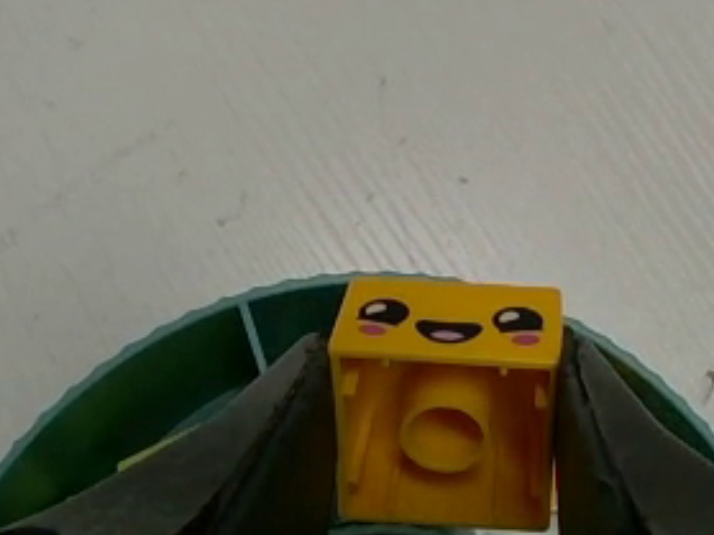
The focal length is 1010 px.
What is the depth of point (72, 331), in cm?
26.2
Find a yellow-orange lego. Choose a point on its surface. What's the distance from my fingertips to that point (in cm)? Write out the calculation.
Where the fingertips would meet: pixel (446, 362), depth ≈ 14.9 cm
Yellow-orange lego: pixel (441, 364), depth ≈ 14.2 cm
Forward = object depth − fingertip depth = 14.2 − 14.9 = -0.7 cm
Right of the fingertips ≈ 0.0 cm
Down from the fingertips ≈ 0.0 cm
Total distance = √(forward² + right² + down²) = √((-0.7)² + 0.0² + 0.0²) = 0.7 cm
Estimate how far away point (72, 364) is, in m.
0.260
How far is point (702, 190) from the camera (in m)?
0.293
